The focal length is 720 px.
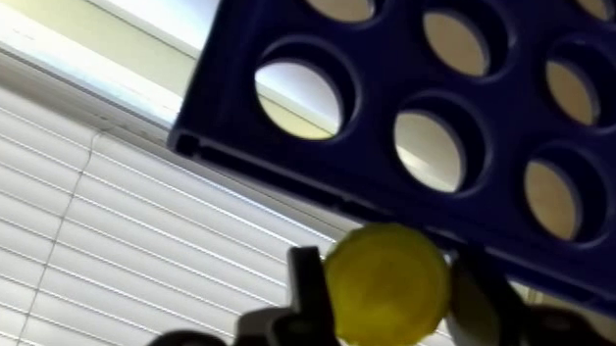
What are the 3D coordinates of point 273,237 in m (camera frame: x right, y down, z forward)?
(-0.034, 0.062, 0.686)

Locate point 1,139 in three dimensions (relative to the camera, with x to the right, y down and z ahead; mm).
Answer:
(-249, -27, 571)

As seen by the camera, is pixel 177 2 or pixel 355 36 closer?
pixel 355 36

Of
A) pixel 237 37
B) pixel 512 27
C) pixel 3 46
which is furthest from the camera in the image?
pixel 3 46

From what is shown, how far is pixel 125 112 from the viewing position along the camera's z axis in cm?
62.8

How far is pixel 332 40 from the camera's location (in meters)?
0.162

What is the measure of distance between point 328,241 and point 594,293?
0.553m

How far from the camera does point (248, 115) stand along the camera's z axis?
0.153 m

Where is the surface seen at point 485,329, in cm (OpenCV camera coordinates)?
(3.5, 3.1, 14.3)

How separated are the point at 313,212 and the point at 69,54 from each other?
27.2 centimetres

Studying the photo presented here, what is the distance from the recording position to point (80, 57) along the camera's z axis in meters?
0.655

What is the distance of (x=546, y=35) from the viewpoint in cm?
18.0

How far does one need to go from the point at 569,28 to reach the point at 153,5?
476 mm

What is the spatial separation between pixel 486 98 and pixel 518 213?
0.091ft

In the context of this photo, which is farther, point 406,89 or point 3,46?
point 3,46

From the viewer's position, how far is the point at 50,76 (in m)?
0.600

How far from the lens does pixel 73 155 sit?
1.967 ft

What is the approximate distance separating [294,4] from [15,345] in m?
0.478

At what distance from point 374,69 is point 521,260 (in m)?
0.053

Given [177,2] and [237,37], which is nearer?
[237,37]

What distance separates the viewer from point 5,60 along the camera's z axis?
58.4 centimetres

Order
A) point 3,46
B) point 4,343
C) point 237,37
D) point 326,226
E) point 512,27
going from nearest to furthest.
1. point 237,37
2. point 512,27
3. point 4,343
4. point 3,46
5. point 326,226

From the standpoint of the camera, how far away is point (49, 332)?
0.561m
